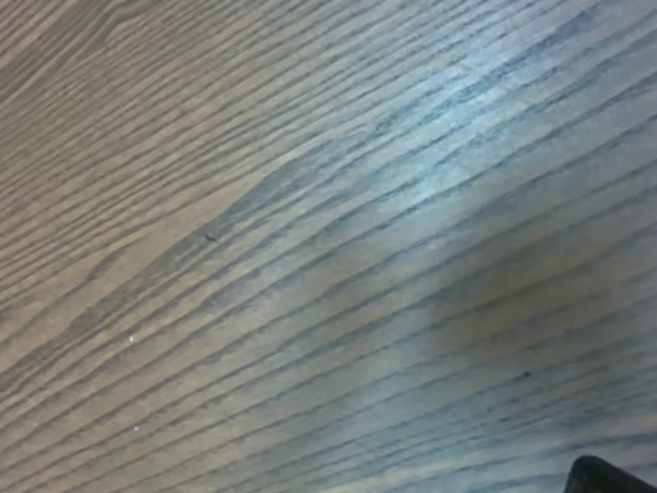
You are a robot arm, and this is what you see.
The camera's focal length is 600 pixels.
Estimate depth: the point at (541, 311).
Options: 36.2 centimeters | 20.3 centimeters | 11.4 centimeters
20.3 centimeters

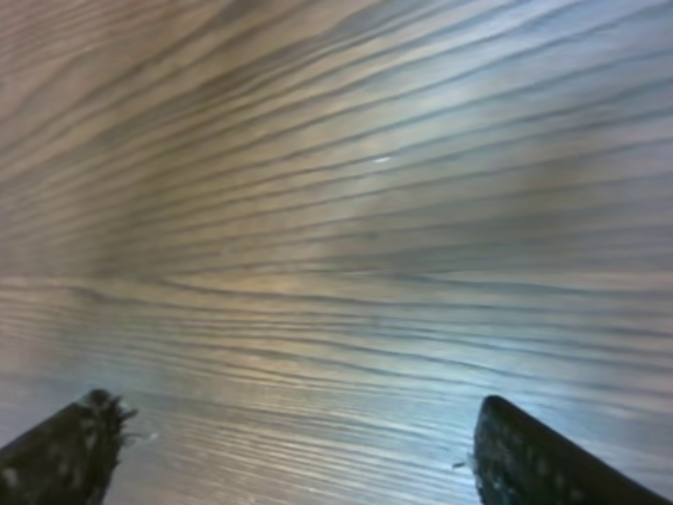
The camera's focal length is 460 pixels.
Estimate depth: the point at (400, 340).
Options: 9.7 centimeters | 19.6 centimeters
19.6 centimeters

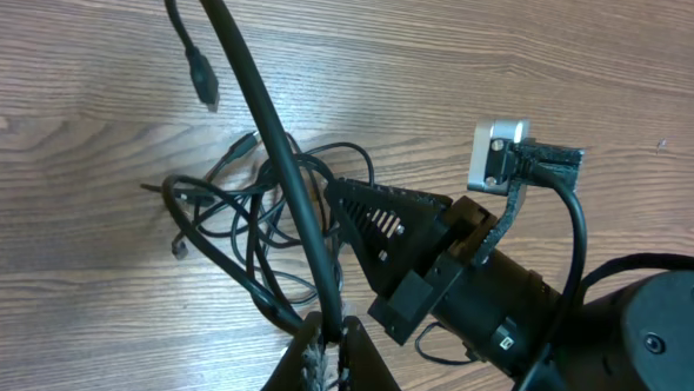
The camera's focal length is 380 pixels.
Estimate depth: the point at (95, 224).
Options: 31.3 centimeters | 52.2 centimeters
31.3 centimeters

